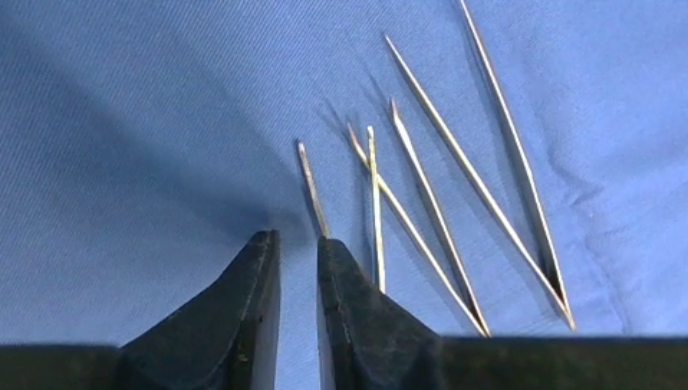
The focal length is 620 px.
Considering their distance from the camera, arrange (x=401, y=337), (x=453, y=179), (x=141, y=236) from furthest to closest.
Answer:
(x=453, y=179) → (x=141, y=236) → (x=401, y=337)

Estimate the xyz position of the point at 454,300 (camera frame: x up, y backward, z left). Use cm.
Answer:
(-3.2, -19.3, -3.3)

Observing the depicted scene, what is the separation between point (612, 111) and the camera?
0.17m

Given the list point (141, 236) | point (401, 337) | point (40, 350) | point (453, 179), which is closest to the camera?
point (40, 350)

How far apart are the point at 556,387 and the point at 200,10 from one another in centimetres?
10.0

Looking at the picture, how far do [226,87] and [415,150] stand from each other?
5.2cm

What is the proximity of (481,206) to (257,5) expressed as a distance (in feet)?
0.29

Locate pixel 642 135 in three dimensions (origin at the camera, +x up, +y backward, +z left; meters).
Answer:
(0.017, -0.183, -0.086)

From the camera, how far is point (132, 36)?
11.2 cm

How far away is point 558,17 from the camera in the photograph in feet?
0.48

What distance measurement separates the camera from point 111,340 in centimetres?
15.1

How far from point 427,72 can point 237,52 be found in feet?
0.15

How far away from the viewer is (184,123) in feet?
0.41

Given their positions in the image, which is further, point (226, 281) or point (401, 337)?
point (226, 281)

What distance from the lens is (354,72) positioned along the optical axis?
13.5cm

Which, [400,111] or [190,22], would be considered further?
[400,111]

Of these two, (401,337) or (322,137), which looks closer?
(401,337)

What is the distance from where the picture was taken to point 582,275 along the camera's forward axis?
21.3 centimetres

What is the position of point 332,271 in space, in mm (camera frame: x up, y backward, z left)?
(-14, -117, 2)

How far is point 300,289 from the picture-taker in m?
0.17

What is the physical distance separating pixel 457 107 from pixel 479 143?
14 millimetres

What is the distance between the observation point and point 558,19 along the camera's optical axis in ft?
0.49
